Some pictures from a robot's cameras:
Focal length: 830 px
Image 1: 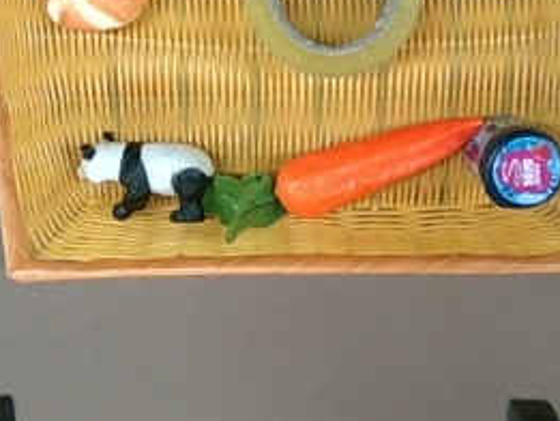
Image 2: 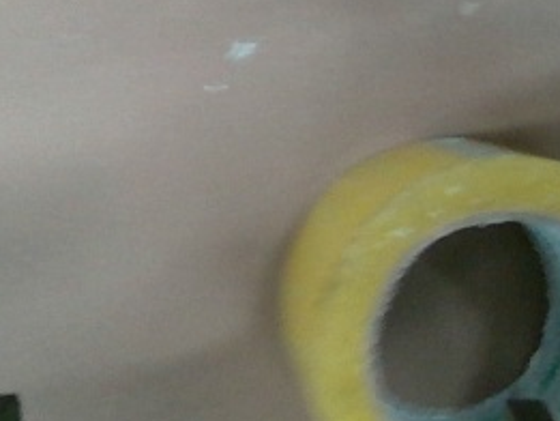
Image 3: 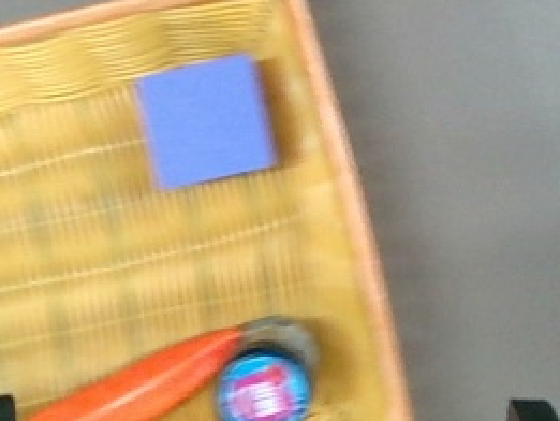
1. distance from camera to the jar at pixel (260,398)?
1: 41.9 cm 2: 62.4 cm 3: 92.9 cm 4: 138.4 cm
1
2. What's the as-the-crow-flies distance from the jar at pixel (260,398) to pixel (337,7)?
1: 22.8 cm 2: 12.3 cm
1
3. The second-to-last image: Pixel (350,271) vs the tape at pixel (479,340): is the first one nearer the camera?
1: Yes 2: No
1
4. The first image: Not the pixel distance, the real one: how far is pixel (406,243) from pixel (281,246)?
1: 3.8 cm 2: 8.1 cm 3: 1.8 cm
2
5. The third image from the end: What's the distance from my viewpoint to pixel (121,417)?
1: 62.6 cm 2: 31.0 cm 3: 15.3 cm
1
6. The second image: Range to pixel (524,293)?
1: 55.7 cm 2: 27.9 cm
2
